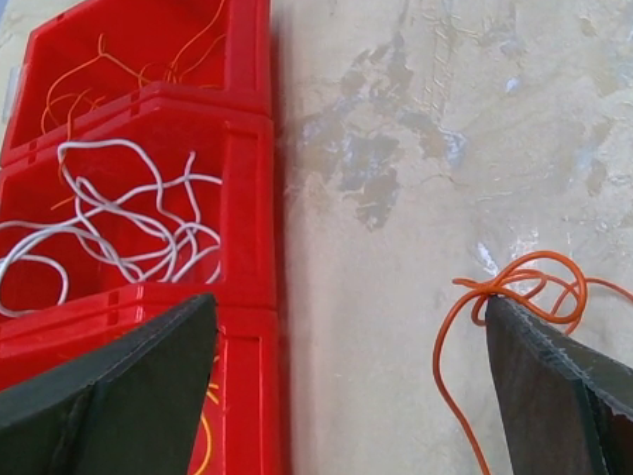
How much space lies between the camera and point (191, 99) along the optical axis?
322mm

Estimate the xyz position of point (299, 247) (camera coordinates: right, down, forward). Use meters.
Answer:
(-0.009, 0.006, 0.331)

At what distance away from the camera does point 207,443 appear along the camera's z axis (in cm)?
31.0

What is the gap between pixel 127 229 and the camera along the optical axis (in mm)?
396

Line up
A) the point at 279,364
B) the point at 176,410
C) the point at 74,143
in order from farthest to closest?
the point at 74,143 → the point at 279,364 → the point at 176,410

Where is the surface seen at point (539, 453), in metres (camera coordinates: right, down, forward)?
(0.042, 0.041, 0.101)

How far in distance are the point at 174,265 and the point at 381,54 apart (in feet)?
0.625

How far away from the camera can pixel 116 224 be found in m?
0.395

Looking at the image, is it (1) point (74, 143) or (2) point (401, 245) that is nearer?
(2) point (401, 245)

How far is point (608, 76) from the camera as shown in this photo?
0.262m

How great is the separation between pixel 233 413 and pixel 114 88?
30.1cm

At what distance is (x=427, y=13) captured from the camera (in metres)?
0.338

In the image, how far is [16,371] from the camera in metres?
0.330

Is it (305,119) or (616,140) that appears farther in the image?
(305,119)

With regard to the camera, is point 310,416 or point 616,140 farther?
point 310,416

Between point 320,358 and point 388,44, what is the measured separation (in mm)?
199

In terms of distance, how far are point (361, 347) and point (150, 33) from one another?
28.4 cm

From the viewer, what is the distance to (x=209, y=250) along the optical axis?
36.0 centimetres

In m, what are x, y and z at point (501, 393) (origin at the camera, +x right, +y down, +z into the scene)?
(0.045, 0.038, 0.131)

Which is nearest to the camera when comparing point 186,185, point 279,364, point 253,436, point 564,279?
point 564,279

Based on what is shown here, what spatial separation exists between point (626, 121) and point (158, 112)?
0.816 ft

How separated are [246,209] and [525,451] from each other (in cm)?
22.3

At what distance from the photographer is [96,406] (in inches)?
3.52
